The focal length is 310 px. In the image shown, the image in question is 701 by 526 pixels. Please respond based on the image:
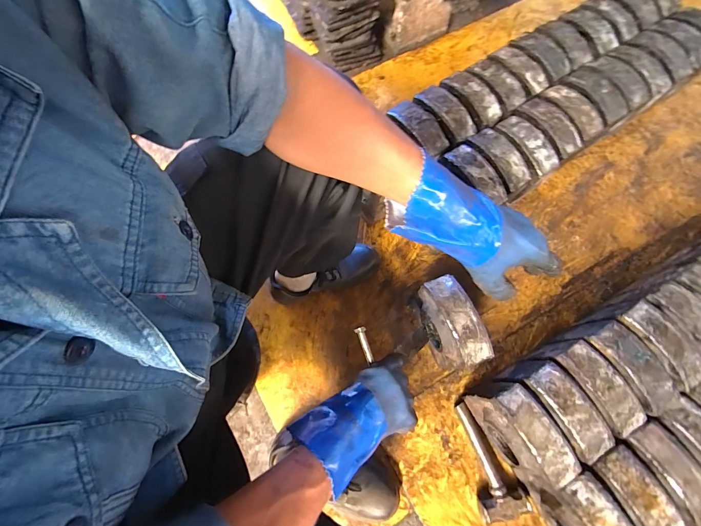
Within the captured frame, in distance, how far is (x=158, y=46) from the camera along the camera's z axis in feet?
0.70

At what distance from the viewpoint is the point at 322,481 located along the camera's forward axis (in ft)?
1.14

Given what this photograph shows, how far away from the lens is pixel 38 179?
17.9 centimetres

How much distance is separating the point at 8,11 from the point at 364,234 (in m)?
0.74

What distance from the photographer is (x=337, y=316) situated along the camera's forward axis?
0.81 m

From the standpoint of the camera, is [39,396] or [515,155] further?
[515,155]

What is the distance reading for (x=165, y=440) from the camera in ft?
1.05

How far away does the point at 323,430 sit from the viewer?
39.8 centimetres

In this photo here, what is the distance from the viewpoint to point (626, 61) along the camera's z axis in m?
0.78

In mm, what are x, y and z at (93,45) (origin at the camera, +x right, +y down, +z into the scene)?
(-158, -133, 192)

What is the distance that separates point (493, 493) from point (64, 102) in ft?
2.87

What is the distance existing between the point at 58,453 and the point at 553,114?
96.9 centimetres

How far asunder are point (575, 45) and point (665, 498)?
98.6 cm

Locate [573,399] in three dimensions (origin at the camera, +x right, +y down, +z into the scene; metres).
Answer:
(0.393, 0.240, 0.552)

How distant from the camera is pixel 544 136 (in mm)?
723

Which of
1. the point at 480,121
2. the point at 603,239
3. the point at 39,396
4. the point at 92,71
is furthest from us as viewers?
the point at 603,239

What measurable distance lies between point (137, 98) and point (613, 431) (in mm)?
812

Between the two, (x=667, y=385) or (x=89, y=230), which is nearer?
(x=89, y=230)

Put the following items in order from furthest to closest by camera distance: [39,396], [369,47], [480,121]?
[369,47] > [480,121] > [39,396]

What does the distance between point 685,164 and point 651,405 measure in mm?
775

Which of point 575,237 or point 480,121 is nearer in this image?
point 480,121

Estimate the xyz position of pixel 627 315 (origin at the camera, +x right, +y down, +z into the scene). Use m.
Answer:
(0.541, 0.101, 0.610)

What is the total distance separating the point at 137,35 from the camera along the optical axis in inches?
8.04
